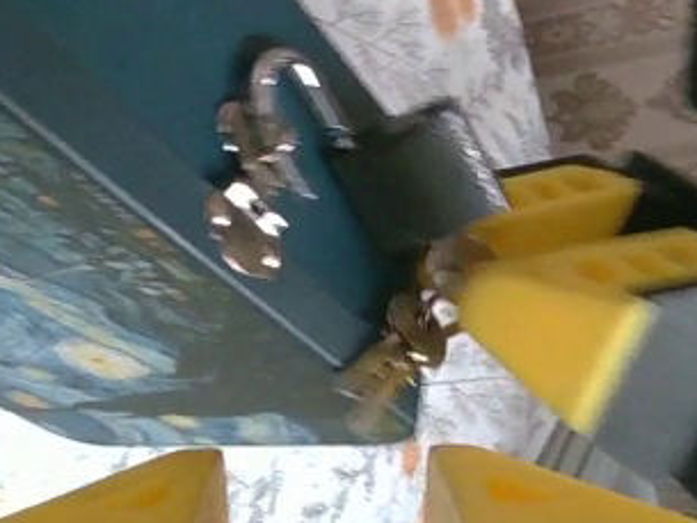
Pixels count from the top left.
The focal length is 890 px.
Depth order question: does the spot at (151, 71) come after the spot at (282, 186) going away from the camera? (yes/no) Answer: No
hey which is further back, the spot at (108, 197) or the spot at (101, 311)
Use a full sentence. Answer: Checking the spot at (108, 197) against the spot at (101, 311), the farther from the camera turns out to be the spot at (101, 311).
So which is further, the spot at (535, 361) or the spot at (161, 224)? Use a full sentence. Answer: Of the spot at (535, 361) and the spot at (161, 224), the camera is farther from the spot at (535, 361).
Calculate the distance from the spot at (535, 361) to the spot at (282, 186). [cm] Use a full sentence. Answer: Taking depth into account, the spot at (535, 361) and the spot at (282, 186) are 6.9 centimetres apart.
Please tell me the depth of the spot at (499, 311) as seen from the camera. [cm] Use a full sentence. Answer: From the lens, the spot at (499, 311) is about 20.1 centimetres away.
